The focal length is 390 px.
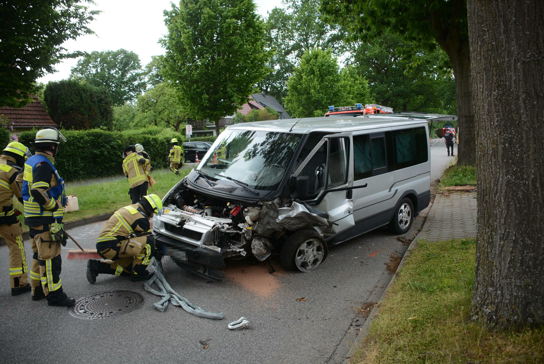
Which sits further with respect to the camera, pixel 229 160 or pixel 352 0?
pixel 352 0

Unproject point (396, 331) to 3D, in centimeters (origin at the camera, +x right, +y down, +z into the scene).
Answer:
(116, 139, 365)

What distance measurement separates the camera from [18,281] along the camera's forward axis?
5.09 meters

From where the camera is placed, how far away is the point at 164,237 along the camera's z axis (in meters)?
5.45

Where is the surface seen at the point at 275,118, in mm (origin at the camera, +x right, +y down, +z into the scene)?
(391, -6280, 38969)

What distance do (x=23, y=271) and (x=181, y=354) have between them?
9.27 ft

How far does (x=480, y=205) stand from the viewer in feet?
10.9

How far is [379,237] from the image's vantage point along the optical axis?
24.2 feet

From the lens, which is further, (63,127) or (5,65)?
(63,127)

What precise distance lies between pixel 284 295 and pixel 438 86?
1953 inches

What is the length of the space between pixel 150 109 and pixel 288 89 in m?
16.0

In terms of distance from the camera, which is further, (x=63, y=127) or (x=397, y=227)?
(x=63, y=127)

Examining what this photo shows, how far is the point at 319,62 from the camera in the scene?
112ft

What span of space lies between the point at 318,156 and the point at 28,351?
4.17m

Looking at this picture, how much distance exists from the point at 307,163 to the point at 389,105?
157 ft

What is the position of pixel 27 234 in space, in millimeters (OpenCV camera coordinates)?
(-4889, 1057, 7824)

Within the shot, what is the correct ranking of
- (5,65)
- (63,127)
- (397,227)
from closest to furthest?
(397,227) → (5,65) → (63,127)

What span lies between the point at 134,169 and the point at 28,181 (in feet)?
14.6

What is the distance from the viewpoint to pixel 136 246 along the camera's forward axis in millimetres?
5152

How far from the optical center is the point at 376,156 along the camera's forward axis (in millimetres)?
6602

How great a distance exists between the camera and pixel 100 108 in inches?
1109

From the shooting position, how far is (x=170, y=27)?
2327 cm

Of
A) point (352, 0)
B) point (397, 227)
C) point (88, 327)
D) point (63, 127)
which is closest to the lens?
point (88, 327)
